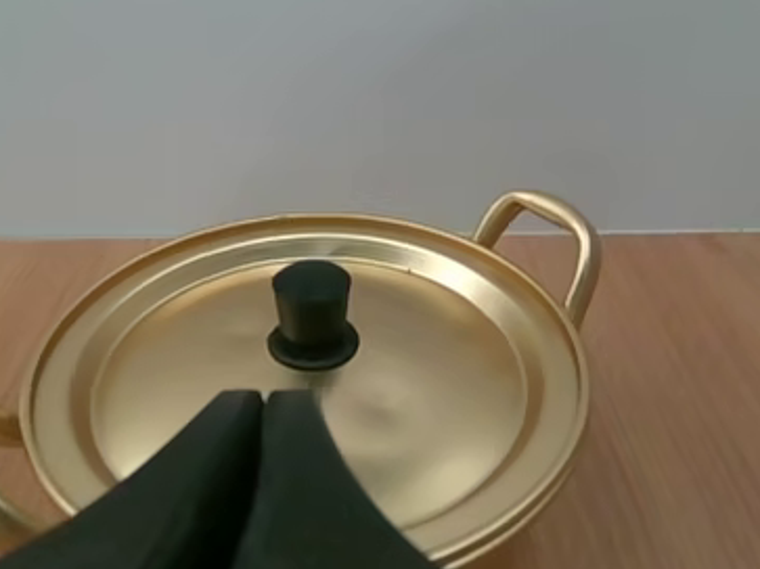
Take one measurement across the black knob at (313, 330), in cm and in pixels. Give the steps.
True span ≈ 3.2 cm
Opposite edges: (313, 260), (313, 369)
Span in the image = 369 - 260 = 109 px
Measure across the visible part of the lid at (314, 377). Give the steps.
True span ≈ 16.1 cm
Opposite edges: (49, 339), (584, 416)
Span in the image = √((584 - 49)² + (416 - 339)²) = 541 px
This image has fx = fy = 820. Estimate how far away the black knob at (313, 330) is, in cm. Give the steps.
Depth = focal length · true span / span in the image = 820 · 3.2 / 109 = 24.1 cm
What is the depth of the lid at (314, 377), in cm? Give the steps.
Depth = focal length · true span / span in the image = 820 · 16.1 / 541 = 24.4 cm
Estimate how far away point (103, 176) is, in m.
0.43
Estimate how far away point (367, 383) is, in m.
0.23
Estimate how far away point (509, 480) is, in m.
0.20
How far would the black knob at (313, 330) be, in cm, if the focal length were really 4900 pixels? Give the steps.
Depth = focal length · true span / span in the image = 4900 · 3.2 / 109 = 143.9 cm
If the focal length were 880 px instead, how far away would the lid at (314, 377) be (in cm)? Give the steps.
Depth = focal length · true span / span in the image = 880 · 16.1 / 541 = 26.2 cm
